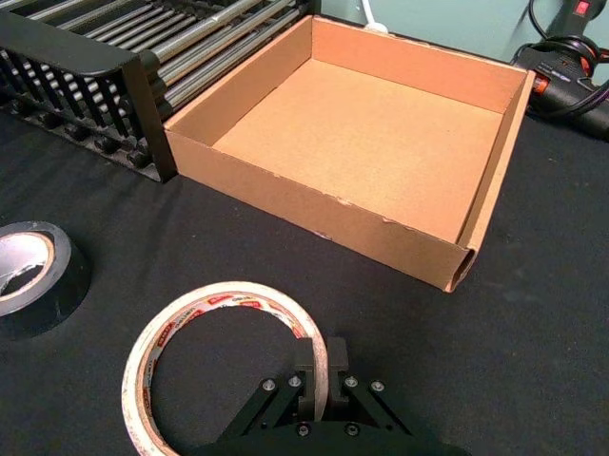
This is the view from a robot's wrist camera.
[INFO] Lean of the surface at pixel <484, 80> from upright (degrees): 3
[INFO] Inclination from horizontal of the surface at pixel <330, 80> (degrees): 1
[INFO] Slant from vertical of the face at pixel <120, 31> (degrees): 88
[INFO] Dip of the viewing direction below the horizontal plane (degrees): 51
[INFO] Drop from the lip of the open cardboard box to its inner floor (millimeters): 38
